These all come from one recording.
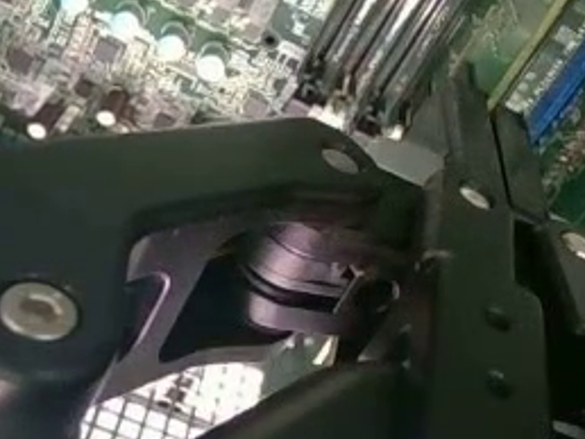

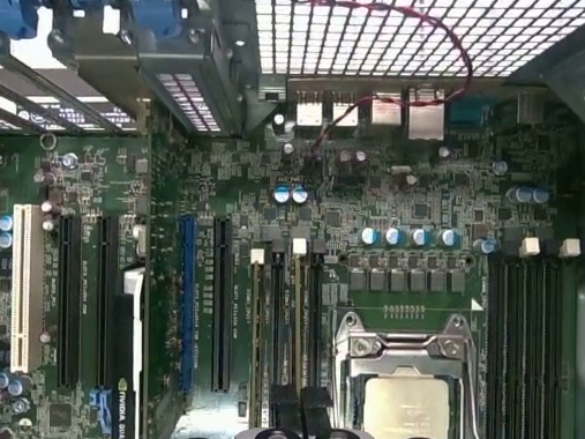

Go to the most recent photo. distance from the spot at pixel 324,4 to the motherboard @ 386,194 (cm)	12.5
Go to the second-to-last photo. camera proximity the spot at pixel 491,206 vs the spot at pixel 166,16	spot at pixel 491,206
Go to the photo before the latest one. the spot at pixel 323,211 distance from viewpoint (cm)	11.8
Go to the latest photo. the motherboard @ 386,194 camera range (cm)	24.5
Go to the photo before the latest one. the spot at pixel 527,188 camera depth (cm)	14.5
